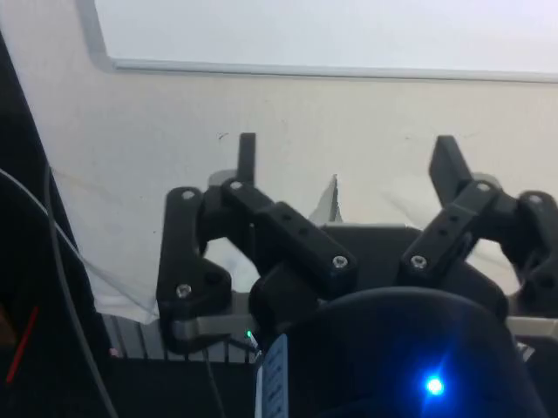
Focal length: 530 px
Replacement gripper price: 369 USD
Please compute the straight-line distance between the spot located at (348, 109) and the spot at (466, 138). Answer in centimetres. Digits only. 15.0
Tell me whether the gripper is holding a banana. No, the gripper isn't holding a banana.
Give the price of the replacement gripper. The replacement gripper costs 369 USD.
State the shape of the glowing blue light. Small and round
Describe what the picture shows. A black two-fingered robot gripper with a glowing blue light is held open over a pale, sheet-like surface, with a white panel at the top and cables on the left.
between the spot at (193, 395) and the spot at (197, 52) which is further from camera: spot at (193, 395)
